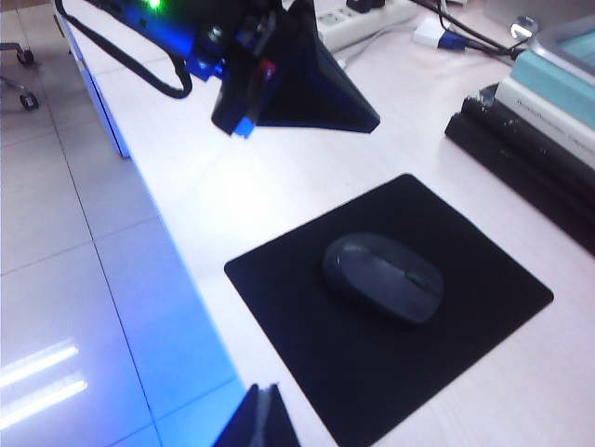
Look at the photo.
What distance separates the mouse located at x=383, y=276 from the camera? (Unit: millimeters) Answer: The camera is 326 mm from the mouse located at x=383, y=276.
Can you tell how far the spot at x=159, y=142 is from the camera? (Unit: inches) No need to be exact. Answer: 18 in, roughly.
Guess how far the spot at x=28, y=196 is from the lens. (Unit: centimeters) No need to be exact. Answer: Depth: 146 cm.
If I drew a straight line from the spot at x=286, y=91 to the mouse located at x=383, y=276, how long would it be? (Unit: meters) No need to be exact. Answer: The distance is about 0.16 m.
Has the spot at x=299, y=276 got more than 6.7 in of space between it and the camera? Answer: yes
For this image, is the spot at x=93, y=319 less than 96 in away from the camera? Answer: yes
